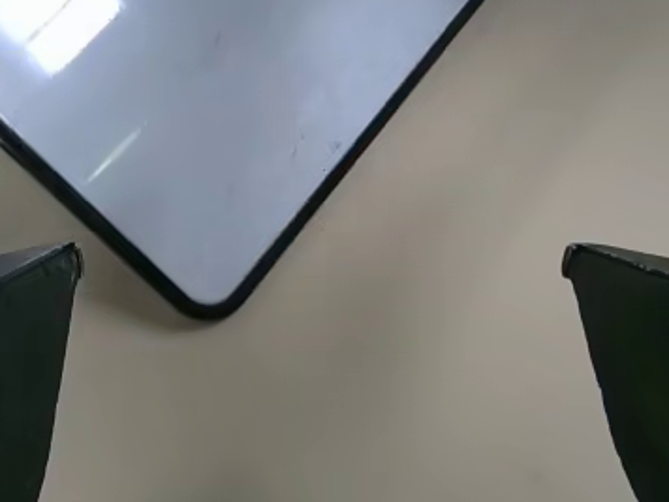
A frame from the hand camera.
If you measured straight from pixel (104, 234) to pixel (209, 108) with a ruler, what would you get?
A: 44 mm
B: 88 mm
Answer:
A: 44 mm
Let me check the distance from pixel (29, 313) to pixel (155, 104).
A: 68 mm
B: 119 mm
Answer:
B: 119 mm
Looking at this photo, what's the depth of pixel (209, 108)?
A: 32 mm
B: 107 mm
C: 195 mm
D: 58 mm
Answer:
C: 195 mm
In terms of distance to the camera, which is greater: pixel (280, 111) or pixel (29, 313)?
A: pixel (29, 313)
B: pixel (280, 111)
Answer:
B: pixel (280, 111)
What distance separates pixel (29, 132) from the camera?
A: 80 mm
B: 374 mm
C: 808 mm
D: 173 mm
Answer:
D: 173 mm
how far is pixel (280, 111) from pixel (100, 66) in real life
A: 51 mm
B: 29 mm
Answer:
A: 51 mm
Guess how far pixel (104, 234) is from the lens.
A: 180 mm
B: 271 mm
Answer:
A: 180 mm
